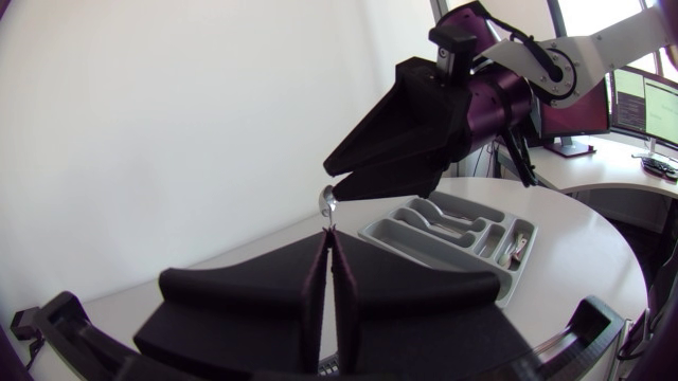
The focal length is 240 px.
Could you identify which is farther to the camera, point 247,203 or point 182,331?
point 247,203

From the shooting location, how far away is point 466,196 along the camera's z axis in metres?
0.68

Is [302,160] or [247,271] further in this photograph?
[302,160]

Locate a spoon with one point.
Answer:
(326,199)

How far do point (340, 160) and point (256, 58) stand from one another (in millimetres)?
591

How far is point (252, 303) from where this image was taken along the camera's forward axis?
38mm

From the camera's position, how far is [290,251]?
7.3 cm

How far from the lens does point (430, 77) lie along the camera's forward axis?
136 millimetres

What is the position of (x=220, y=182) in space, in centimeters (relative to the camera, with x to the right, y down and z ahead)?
(-29.5, 2.7, 60.8)

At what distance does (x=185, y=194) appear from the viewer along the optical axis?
1.828 feet

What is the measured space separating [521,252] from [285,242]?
0.60m

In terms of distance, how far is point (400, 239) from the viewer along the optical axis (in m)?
0.53

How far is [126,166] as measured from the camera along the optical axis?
1.484 ft

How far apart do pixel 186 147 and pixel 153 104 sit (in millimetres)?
151

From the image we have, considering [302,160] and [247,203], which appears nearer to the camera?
[247,203]

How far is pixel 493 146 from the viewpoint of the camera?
1133 millimetres

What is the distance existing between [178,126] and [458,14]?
62.0cm

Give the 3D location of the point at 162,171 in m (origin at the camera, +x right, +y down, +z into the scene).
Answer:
(-0.430, -0.002, 0.513)
